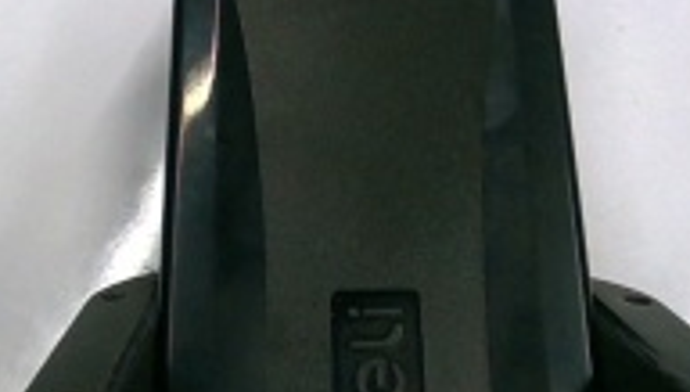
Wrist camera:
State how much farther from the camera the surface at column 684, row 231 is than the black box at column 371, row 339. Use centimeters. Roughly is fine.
4 cm farther.
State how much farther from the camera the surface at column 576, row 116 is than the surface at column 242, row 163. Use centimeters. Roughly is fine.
5 cm farther.
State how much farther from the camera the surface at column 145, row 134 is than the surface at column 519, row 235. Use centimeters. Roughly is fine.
5 cm farther.
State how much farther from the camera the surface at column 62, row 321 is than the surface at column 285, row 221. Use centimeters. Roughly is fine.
3 cm farther.
